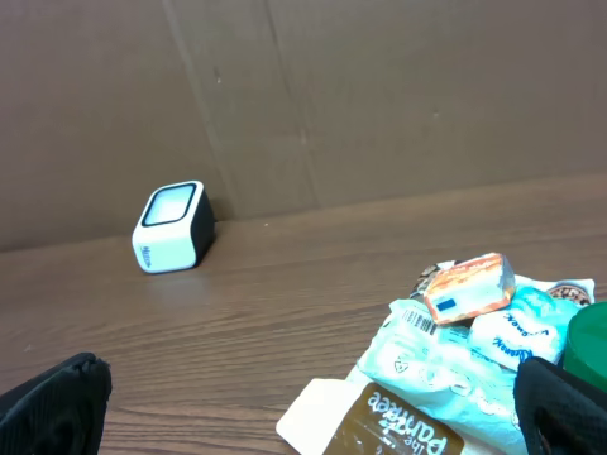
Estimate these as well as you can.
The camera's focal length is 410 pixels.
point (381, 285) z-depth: 16.9 inches.
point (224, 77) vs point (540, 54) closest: Point (540, 54).
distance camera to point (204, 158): 26.4 inches.
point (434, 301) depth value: 10.5 inches.
